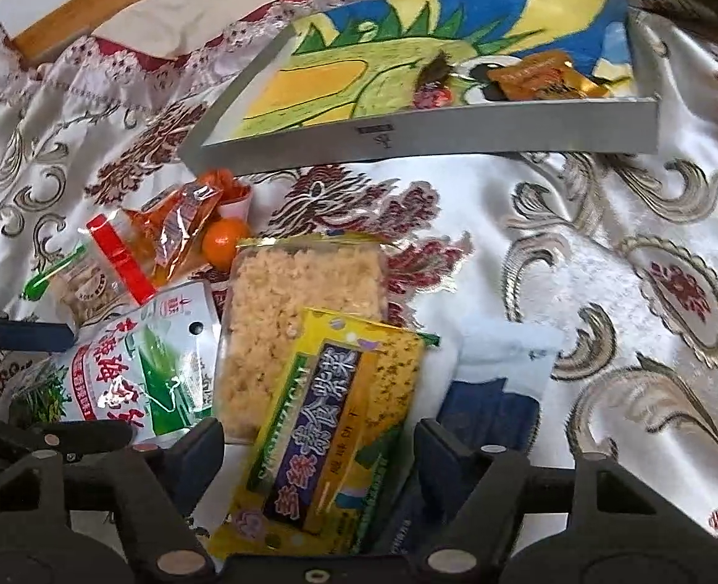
[INFO] proximity winner the dark blue packet near <492, 411> vs the point at <244, 55>: The dark blue packet near <492, 411>
[INFO] proximity winner the yellow pack near <331, 436> vs the point at <496, 78>: The yellow pack near <331, 436>
[INFO] proximity winner the point at <578, 181> vs the point at <492, 407>: The point at <492, 407>
[INFO] proximity winner the point at <17, 5> vs the point at <28, 109>: The point at <28, 109>
[INFO] distance camera to the point at <11, 384>: 23 cm
